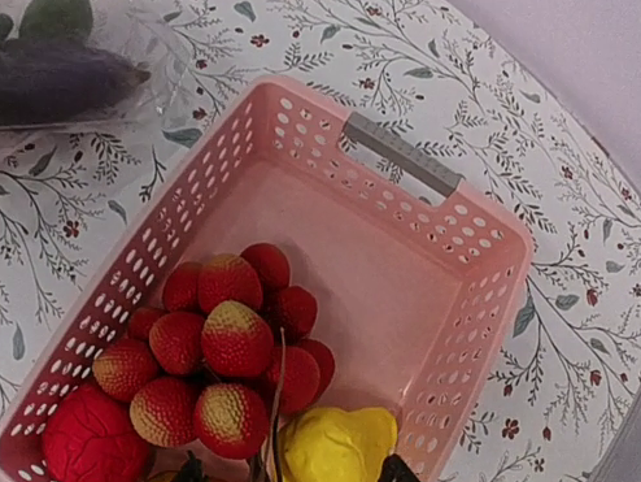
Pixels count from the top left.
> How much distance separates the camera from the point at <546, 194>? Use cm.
38.7cm
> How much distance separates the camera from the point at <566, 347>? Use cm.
33.8cm
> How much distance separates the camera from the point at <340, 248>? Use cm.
32.5cm
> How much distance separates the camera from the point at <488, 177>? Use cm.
37.8cm
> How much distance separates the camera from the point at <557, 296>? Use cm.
35.2cm
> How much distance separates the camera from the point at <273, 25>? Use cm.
39.1cm
